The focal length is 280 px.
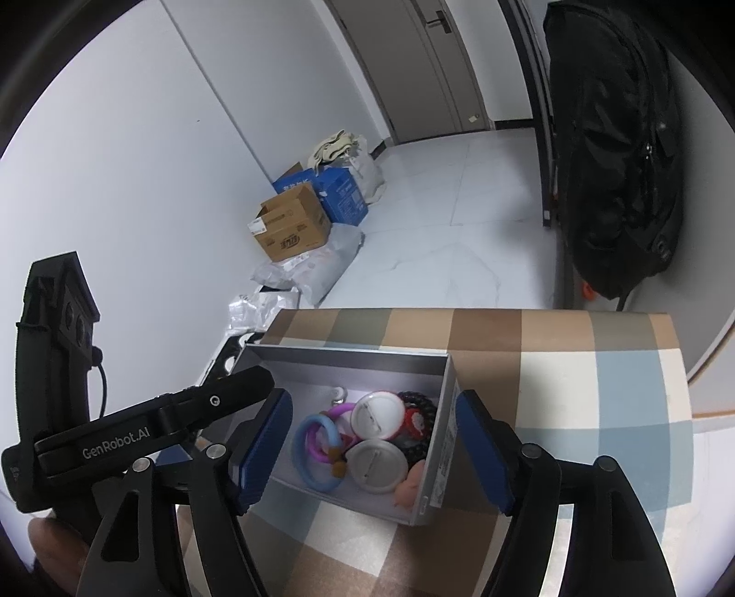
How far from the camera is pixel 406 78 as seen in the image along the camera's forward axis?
1605mm

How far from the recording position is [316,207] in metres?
1.057

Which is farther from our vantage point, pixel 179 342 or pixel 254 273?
pixel 254 273

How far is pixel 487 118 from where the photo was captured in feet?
5.499

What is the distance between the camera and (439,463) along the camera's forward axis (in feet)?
0.456

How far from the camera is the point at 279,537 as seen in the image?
0.168 metres

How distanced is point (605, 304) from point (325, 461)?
0.783m

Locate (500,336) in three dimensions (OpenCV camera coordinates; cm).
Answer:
(10.4, 1.5, 21.9)

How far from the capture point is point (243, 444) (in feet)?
0.240

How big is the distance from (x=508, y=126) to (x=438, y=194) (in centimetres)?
120.0

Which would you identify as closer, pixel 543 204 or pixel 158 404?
pixel 158 404

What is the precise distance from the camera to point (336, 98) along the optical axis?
1517 millimetres

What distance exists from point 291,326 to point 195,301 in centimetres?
80.2

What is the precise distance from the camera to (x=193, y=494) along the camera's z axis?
0.169 ft

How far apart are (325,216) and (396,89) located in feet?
5.189

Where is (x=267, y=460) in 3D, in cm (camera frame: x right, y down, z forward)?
(-3.5, 4.6, 7.8)

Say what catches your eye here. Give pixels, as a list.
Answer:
- dark beaded bracelet [421,407]

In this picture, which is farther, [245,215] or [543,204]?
[245,215]
